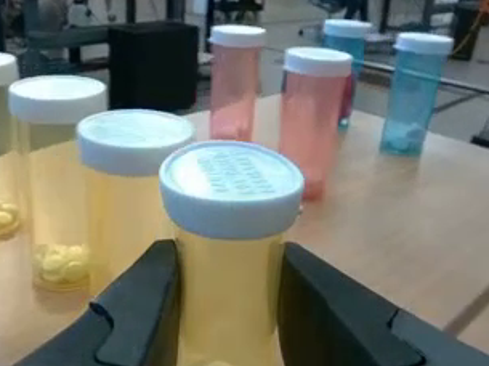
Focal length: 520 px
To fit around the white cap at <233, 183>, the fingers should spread 0.024 meters.
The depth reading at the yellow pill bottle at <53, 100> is 0.133 meters.
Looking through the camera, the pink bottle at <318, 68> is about 0.200 meters away.
